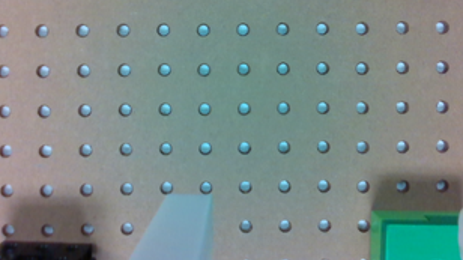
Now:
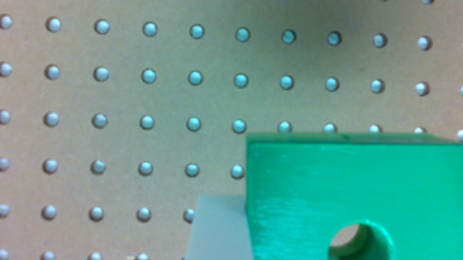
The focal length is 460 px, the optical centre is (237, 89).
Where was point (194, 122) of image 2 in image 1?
[324, 223]
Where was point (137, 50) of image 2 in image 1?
[274, 165]
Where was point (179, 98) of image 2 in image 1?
[311, 204]
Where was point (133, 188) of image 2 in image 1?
out of view
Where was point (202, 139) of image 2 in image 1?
[332, 237]
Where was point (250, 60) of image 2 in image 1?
[370, 169]
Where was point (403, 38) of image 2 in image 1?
out of view
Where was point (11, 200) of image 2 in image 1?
out of view
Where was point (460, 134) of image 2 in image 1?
out of view
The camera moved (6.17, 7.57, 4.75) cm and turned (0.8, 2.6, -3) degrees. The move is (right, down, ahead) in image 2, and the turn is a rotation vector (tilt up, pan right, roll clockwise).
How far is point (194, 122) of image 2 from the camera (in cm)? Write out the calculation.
In image 1: (324, 223)
Lens distortion: small
Without the rotation = (324, 223) rotated by (-0.8, -2.6, 3) degrees = (296, 233)
Disparity in y = 233 - 122 = 111 px
Pixels from centre = 233 - 89 = 144 px
Depth = (focal length * move down - pixels from centre * move ahead) / disparity = (460 * 7.57 - 144 * 4.75) / 111 = (3482.2 - 684) / 111 = 2798.2 / 111 = 25.2 cm
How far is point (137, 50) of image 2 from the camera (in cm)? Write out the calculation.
In image 1: (274, 165)
Lens distortion: small
Without the rotation = (274, 165) rotated by (-0.8, -2.6, 3) degrees = (249, 173)
Disparity in y = 173 - 50 = 123 px
Pixels from centre = 173 - 89 = 84 px
Depth = (focal length * move down - pixels from centre * move ahead) / disparity = (460 * 7.57 - 84 * 4.75) / 123 = (3482.2 - 399) / 123 = 3083.2 / 123 = 25.1 cm
